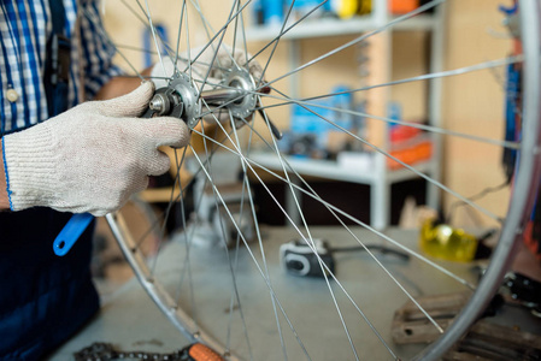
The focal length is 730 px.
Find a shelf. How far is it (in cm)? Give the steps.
Location: (335, 27)
Opposite edges: (246, 34), (434, 22)
Apparent size = sqrt((434 - 246)^2 + (34 - 22)^2) = 188 px
Real size: about 75.0 cm
Distance = focal length * real size / apparent size = 730 * 75.0 / 188 = 291.2 cm
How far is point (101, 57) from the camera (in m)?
1.81
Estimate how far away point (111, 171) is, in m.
1.35
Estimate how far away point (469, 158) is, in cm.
294.9
